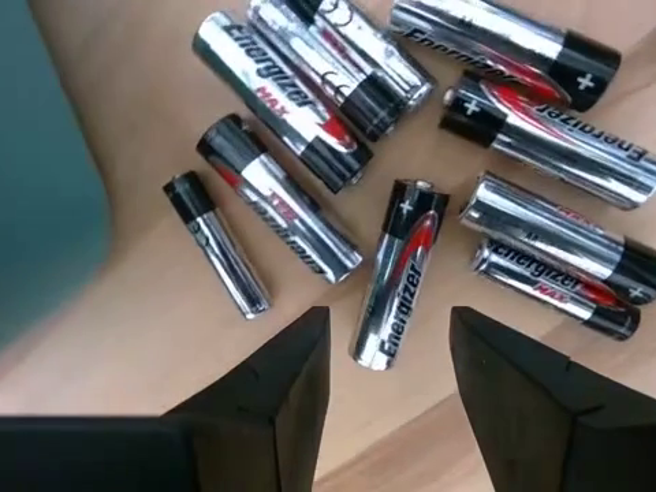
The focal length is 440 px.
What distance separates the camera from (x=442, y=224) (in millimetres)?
115

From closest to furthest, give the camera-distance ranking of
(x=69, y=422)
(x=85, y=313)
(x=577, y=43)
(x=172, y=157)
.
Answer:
(x=69, y=422) < (x=577, y=43) < (x=172, y=157) < (x=85, y=313)

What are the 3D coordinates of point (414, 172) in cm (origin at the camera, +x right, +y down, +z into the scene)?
(2.2, -1.9, 11.4)

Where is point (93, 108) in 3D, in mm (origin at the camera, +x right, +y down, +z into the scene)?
(-65, -38, 126)

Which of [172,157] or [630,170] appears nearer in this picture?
[630,170]

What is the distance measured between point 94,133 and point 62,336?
0.069 meters

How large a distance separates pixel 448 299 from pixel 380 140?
47 millimetres

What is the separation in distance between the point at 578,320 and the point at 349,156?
0.234ft

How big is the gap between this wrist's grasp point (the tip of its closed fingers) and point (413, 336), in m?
0.020

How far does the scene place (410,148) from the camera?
4.41 inches

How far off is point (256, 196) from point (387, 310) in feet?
0.145

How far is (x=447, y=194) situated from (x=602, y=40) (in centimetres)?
4.9

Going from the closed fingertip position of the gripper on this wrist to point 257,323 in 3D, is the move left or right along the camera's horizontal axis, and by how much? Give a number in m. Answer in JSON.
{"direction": "left", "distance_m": 0.036}

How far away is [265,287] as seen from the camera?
0.428 ft

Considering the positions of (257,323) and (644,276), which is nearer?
(644,276)

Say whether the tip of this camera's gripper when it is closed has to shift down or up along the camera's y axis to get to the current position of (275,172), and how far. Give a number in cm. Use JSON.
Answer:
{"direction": "up", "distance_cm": 3.8}

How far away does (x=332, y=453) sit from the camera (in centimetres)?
14.1

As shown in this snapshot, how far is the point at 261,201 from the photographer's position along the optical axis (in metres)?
0.111

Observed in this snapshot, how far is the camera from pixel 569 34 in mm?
91

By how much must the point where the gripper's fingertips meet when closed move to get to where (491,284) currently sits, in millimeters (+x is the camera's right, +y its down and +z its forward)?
(29, -10, 9)

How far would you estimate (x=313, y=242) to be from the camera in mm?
112

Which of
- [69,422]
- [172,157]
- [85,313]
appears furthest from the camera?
[85,313]

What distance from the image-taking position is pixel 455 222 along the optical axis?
0.377ft

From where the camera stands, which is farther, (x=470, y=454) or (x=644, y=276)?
(x=470, y=454)

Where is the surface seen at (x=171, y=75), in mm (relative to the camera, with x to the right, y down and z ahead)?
(-41, -45, 119)

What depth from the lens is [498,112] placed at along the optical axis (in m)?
0.095

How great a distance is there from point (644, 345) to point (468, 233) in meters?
0.056
